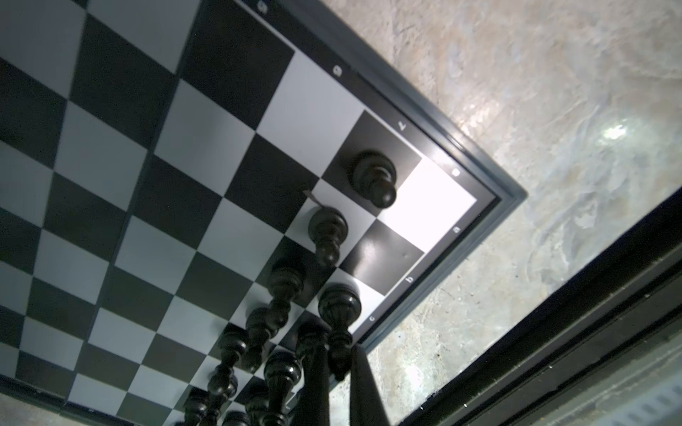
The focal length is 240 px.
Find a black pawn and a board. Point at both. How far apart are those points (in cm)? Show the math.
Black pawn: pixel (368, 170), depth ≈ 8.4 cm
Board: pixel (181, 114), depth ≈ 8.2 cm
Gap in the image plane ≈ 6.7 cm
Depth gap = 8.4 − 8.2 = 0.2 cm
Distance = √(gap in the image plane² + depth gap²) = √(6.7² + 0.2²) = 6.7 cm
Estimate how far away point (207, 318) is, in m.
0.12
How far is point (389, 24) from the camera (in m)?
0.09
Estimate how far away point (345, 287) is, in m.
0.11
